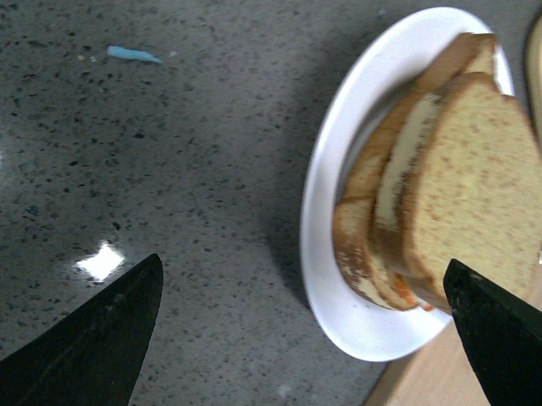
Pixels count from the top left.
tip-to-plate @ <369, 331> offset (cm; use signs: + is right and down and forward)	+4.6, +8.3, +5.0
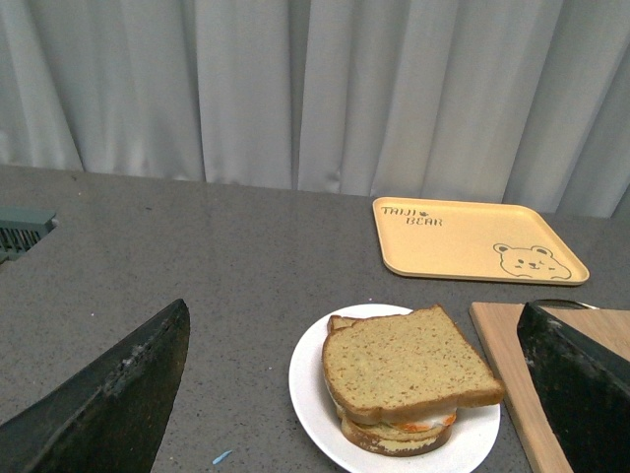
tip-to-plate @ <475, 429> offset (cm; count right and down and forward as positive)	+13.3, +24.3, +13.6
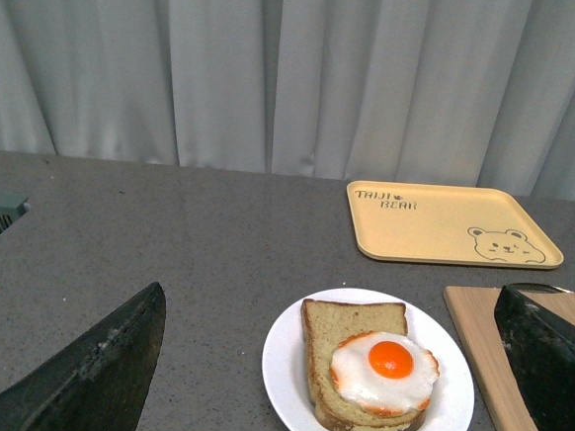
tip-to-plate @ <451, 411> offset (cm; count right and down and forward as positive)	+13.1, +24.1, +13.6
